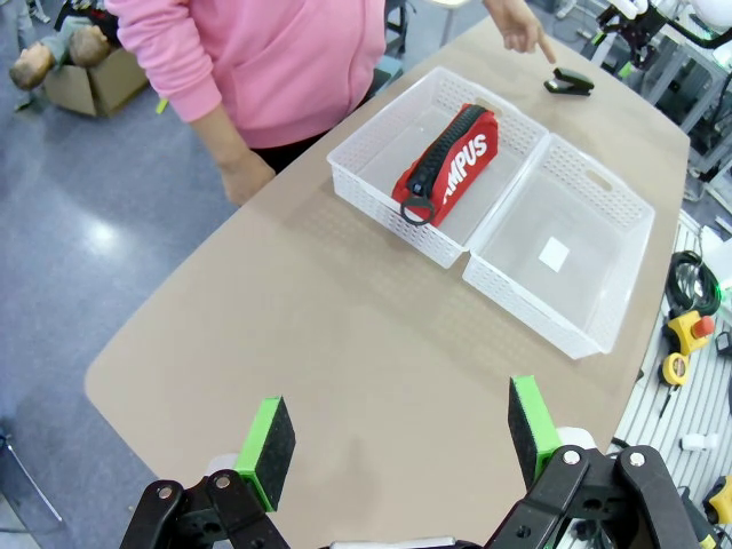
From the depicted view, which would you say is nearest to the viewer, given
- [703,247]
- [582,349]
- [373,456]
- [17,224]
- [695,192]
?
[373,456]

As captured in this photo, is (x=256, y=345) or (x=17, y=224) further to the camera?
(x=17, y=224)

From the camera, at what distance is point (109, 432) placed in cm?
119.2

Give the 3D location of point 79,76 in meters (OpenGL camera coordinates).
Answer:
(-1.377, 0.980, -1.465)

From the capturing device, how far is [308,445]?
0.43 meters

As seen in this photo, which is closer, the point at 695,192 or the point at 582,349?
the point at 582,349

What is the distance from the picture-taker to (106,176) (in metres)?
1.64

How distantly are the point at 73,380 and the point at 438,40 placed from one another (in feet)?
8.58

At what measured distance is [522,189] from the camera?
0.61 meters

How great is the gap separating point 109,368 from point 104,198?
1.51m

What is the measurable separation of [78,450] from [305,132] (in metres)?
1.34

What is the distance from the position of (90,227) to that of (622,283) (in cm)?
187.9

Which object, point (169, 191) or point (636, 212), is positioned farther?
point (169, 191)

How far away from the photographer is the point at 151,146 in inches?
67.75

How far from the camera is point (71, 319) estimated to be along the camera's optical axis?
4.408 ft

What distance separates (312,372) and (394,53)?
2176mm

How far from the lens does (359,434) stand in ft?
1.46

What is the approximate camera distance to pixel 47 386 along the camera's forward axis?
3.995 feet

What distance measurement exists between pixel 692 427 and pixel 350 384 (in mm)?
713

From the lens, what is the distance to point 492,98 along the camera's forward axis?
60.4 cm

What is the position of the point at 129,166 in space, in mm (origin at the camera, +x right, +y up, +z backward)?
(-1109, 535, -1666)

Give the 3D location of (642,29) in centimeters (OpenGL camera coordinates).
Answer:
(50.9, 46.7, -54.3)

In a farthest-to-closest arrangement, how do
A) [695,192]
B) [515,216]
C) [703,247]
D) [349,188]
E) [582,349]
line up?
[695,192] > [703,247] > [515,216] > [349,188] > [582,349]
